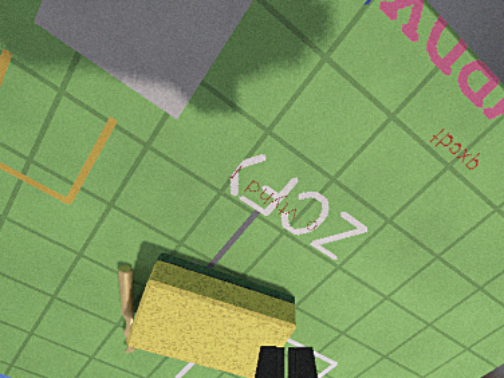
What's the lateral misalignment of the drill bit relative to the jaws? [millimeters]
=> Left: 96 millimeters
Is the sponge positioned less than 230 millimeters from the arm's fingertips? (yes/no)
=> Yes
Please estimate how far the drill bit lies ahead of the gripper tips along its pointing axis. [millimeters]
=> 95 millimeters
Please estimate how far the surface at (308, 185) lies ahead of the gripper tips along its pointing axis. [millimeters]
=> 104 millimeters
